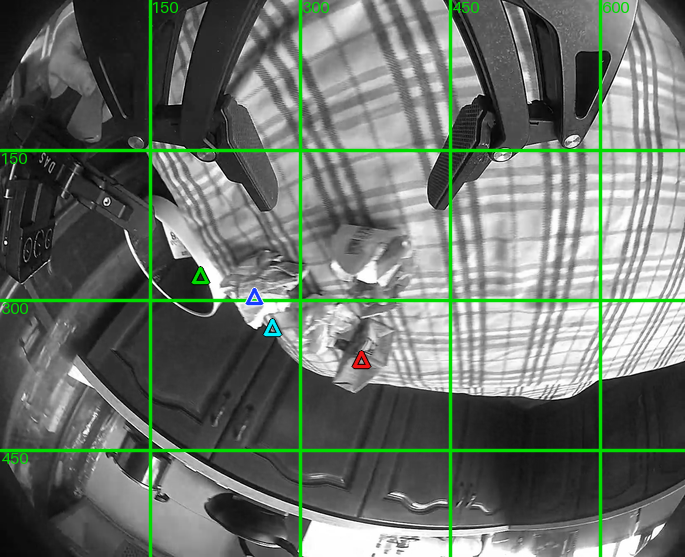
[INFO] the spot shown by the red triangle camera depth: 24.3 cm.
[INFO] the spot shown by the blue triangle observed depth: 20.8 cm.
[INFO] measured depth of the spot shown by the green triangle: 39.4 cm.
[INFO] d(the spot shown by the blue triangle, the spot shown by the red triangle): 11.4 cm.
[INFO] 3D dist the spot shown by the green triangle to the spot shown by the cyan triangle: 19.0 cm.
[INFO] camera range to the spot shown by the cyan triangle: 31.4 cm.
